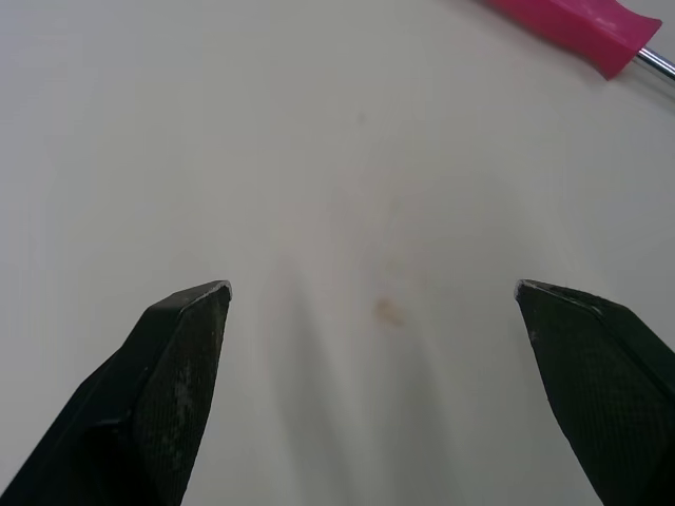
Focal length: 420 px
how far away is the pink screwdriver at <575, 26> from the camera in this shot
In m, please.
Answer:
The pink screwdriver at <575, 26> lies at roughly 0.159 metres from the camera.
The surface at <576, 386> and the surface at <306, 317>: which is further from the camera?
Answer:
Looking at the surface at <576, 386> and the surface at <306, 317>, the one further back is the surface at <306, 317>.
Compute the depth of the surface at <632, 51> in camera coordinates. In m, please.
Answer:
The surface at <632, 51> has a depth from the camera of 0.154 metres.
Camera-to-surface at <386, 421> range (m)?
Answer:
Measured from the camera, the surface at <386, 421> is 0.145 metres away.
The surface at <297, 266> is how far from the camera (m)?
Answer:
The z-distance from the camera to the surface at <297, 266> is 0.164 metres.
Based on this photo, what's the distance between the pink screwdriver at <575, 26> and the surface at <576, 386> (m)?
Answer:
The Euclidean distance from the pink screwdriver at <575, 26> to the surface at <576, 386> measures 0.148 metres.
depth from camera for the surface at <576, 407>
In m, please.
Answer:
By my estimate, the surface at <576, 407> is 0.077 metres from the camera.
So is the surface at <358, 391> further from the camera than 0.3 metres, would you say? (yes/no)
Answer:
No
